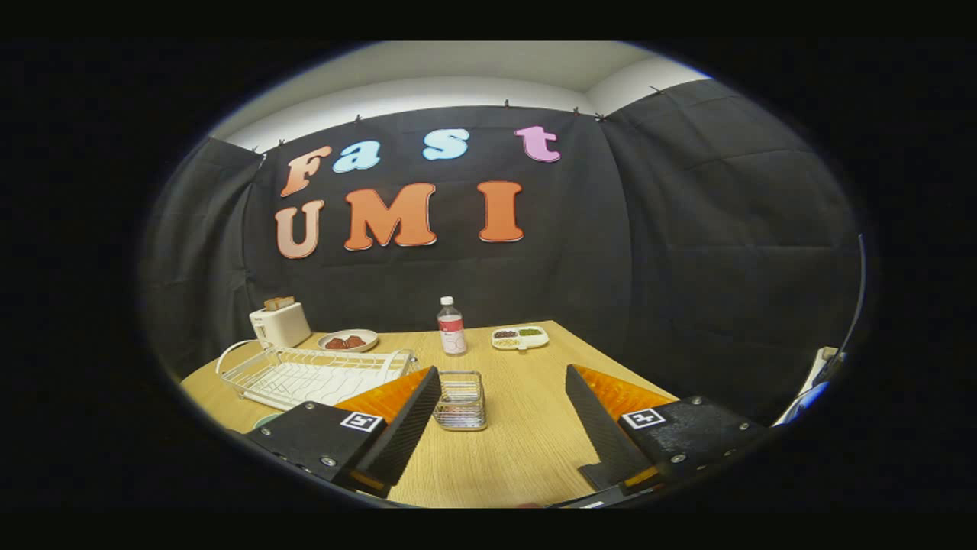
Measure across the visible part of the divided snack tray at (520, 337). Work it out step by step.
True span ≈ 15.6 cm
Edge pixels: (491, 340), (548, 336)
Apparent span = √((548 − 491)² + (340 − 336)²) = 57 px
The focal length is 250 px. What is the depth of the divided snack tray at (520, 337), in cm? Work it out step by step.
Depth = focal length × true span / apparent span = 250 × 15.6 / 57 = 68.4 cm
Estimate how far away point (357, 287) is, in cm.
81.0
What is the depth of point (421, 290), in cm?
83.7
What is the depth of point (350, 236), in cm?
79.2
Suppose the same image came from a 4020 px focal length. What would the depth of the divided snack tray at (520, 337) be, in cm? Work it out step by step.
Depth = focal length × true span / apparent span = 4020 × 15.6 / 57 = 1100.2 cm
